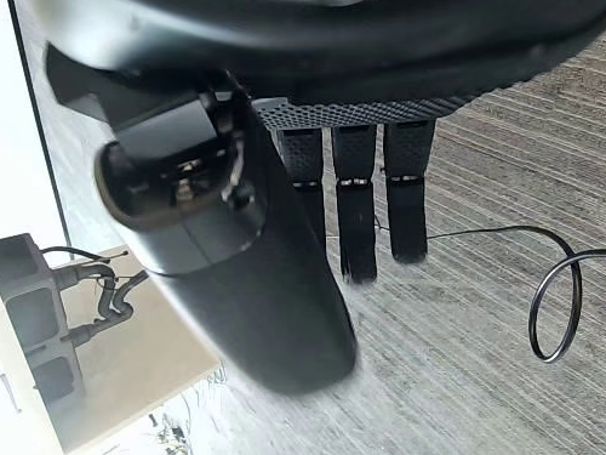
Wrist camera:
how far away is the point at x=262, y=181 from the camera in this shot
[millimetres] 67 mm.
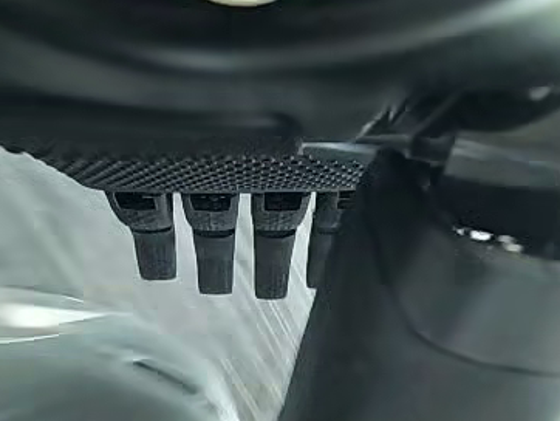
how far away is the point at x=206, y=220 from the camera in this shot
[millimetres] 136 mm.
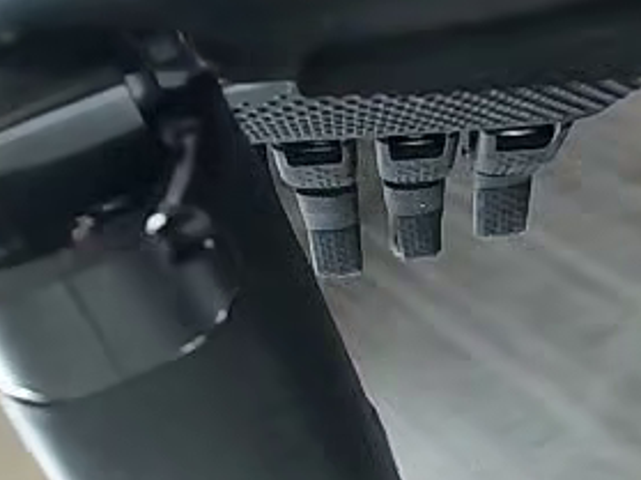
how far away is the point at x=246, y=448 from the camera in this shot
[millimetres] 71 mm.
